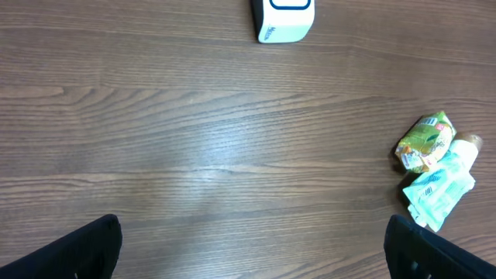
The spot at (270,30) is 3.7 cm above the tabletop.
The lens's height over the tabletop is 39.1 cm.
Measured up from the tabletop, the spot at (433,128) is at 4.1 cm.
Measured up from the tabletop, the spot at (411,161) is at 4.0 cm.
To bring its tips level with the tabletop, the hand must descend 29.5 cm.
